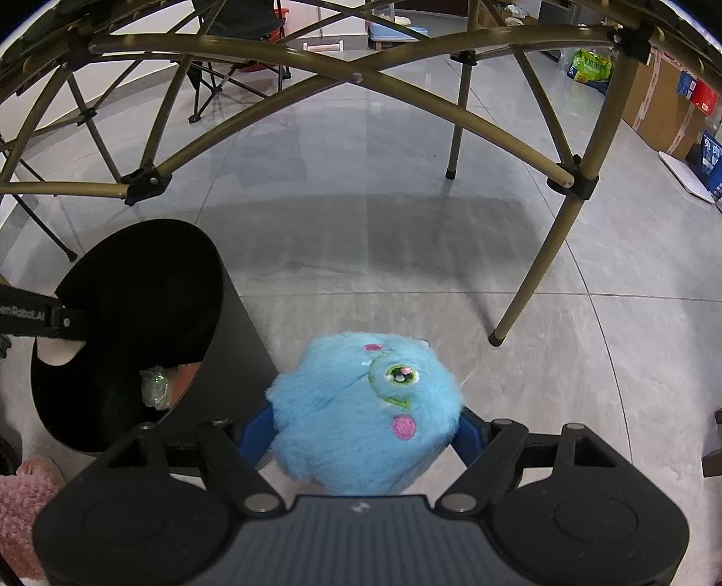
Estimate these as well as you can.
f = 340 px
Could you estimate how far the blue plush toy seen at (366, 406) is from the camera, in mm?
115mm
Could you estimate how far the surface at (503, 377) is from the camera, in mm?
472mm
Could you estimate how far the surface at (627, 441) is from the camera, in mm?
407mm
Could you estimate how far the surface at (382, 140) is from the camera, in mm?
781mm
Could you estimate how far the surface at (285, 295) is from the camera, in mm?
545mm
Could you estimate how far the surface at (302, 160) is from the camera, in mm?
739mm
